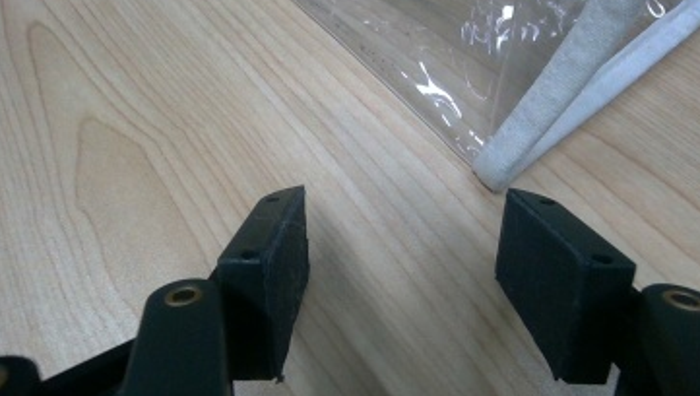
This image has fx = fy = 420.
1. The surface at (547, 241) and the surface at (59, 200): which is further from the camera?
surface at (59, 200)
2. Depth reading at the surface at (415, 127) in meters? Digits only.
0.132
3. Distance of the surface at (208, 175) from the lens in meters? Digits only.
0.125
